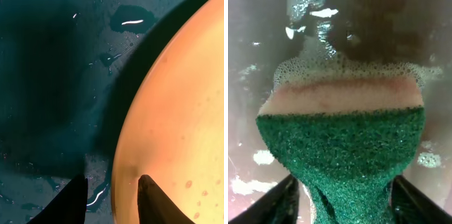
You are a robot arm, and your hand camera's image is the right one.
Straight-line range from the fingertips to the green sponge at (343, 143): 38 millimeters.
